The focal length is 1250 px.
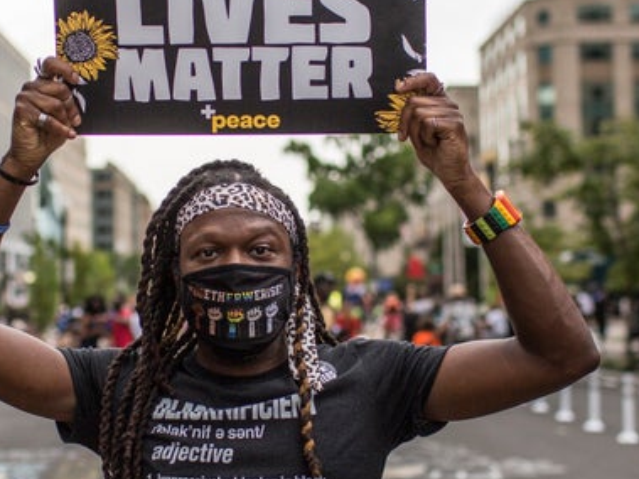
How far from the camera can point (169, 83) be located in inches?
116

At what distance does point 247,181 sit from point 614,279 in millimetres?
26673

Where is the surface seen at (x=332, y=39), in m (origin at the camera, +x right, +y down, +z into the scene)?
(0.03, -0.48, 2.98)

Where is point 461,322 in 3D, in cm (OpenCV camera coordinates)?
(262, 155, 2339)

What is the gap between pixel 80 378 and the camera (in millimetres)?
2763

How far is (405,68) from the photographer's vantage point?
2.96m

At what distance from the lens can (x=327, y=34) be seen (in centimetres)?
298

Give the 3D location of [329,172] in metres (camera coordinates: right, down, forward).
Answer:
(0.54, -3.64, 68.10)

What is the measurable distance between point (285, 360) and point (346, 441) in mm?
252

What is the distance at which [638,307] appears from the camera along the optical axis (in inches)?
1126

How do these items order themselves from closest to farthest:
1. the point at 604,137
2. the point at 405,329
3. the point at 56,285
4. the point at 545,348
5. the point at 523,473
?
the point at 545,348
the point at 523,473
the point at 405,329
the point at 604,137
the point at 56,285

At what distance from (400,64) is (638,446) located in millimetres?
12664

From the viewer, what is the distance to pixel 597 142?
2822 cm

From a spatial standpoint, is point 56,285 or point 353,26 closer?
point 353,26

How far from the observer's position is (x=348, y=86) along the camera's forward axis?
2958mm

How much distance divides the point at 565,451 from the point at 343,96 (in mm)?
11865

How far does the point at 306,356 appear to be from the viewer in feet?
8.89

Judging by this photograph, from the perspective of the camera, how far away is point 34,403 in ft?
8.94

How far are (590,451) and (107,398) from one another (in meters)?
12.2

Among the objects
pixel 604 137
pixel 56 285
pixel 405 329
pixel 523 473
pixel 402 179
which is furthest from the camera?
pixel 402 179

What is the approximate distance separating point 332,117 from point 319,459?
845 millimetres

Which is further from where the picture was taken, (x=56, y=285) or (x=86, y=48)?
(x=56, y=285)

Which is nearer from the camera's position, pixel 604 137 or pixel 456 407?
pixel 456 407
